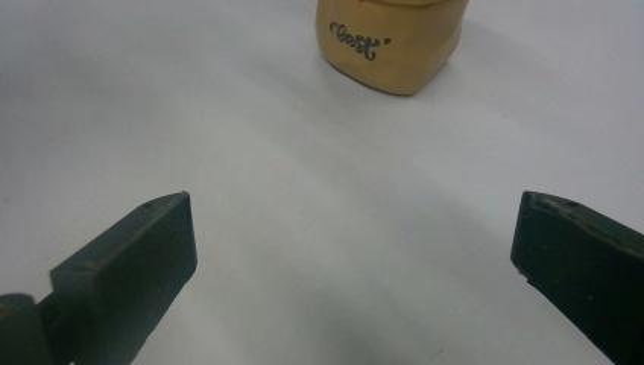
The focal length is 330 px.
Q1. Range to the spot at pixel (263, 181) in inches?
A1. Around 6.8 in.

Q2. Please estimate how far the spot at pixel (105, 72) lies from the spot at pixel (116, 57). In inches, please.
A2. Around 0.6 in.

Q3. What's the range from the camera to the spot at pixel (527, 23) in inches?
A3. Around 8.7 in.

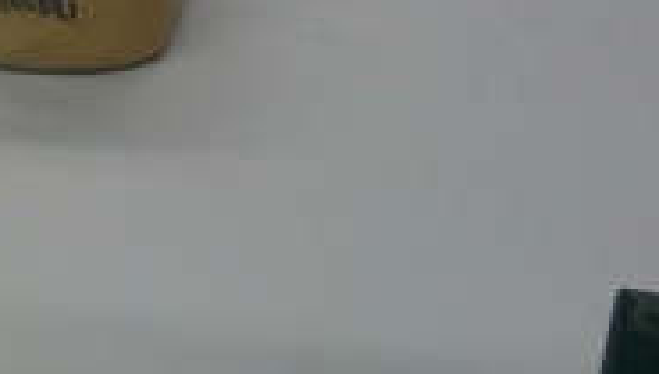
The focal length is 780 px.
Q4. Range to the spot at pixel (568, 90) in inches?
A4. Around 9.6 in.

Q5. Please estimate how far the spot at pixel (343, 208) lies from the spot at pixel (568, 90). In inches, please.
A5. Around 3.1 in.

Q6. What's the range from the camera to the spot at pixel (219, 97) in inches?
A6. Around 9.4 in.

